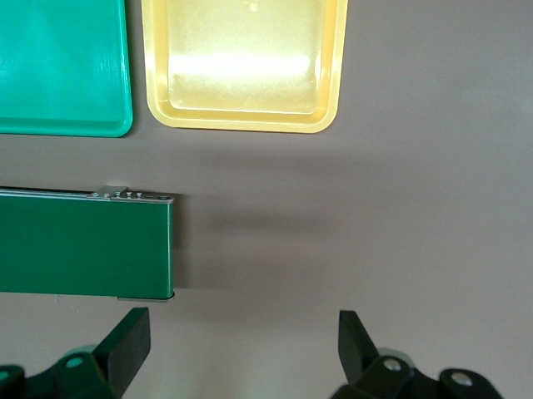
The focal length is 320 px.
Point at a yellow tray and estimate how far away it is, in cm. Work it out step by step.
Position in the image: (234, 64)
Edges: (146, 66), (341, 66)
Size in pixels = 341 - 146 = 195 px
Real size ≈ 26.5 cm
Depth = focal length · real size / size in pixels = 320 · 26.5 / 195 = 43.5 cm
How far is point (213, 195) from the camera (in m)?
0.511
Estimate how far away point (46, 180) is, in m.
0.495
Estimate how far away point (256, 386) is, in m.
0.619
